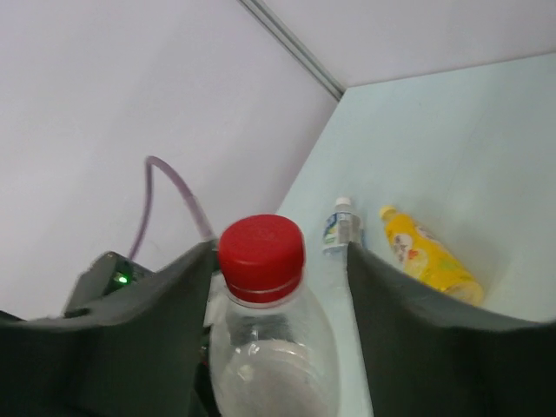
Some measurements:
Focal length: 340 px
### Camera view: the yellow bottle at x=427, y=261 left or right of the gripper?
Right, judging by the image.

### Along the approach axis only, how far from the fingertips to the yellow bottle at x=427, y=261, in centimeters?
Roughly 15.0cm.

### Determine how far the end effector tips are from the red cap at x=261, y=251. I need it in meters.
0.025m.

